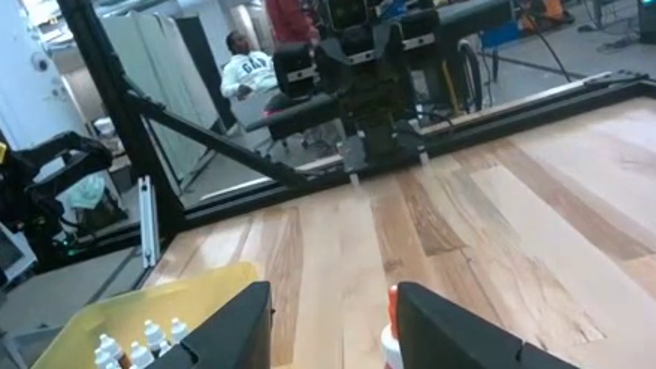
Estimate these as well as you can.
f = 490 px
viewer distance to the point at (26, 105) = 312 centimetres.
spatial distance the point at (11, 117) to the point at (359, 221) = 329 centimetres.
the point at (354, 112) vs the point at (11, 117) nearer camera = The point at (354, 112).
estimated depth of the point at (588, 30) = 424 centimetres.
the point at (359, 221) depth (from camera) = 60 centimetres.
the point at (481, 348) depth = 7 centimetres.
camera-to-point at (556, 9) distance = 435 centimetres.
